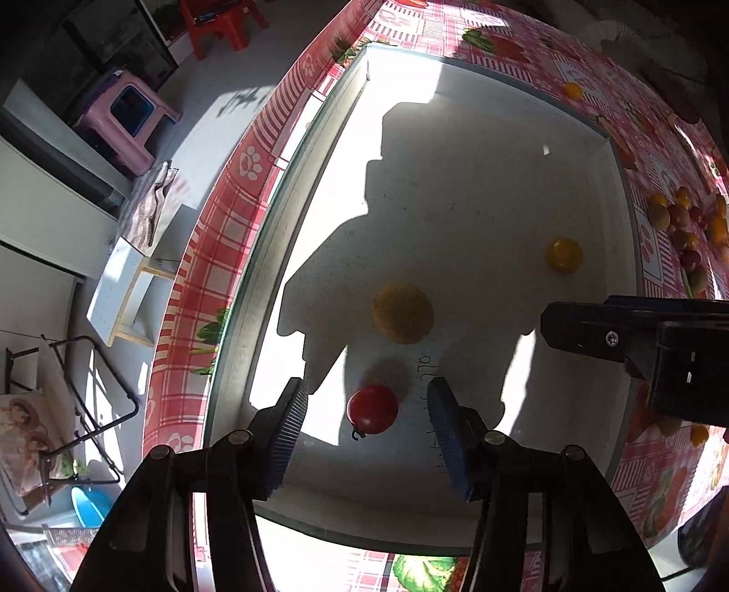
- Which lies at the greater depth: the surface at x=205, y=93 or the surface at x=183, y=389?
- the surface at x=205, y=93
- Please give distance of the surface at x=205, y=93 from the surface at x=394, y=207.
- 1.529 m
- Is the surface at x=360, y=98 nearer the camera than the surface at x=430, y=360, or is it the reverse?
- the surface at x=430, y=360
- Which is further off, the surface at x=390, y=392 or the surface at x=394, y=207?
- the surface at x=394, y=207
